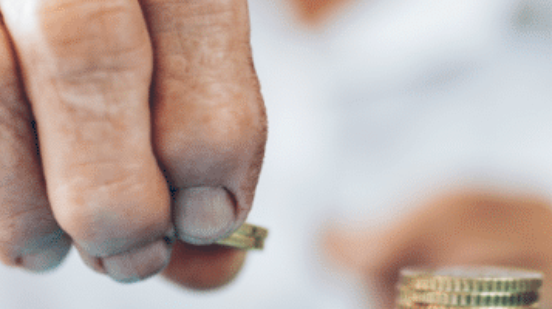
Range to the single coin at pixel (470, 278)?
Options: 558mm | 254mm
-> 254mm
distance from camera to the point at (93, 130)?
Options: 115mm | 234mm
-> 234mm
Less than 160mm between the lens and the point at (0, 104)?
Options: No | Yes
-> No
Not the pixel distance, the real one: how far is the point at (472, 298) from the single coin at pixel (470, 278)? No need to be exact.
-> 4mm
